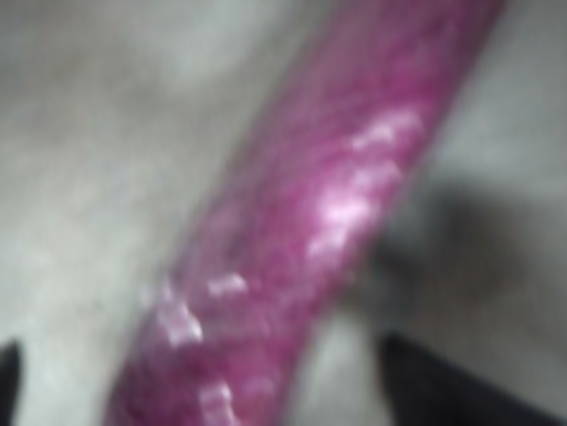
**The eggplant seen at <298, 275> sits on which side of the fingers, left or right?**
Right.

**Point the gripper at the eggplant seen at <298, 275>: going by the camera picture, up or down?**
Up.

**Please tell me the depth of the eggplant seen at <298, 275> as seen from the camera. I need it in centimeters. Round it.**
Approx. 11 cm.

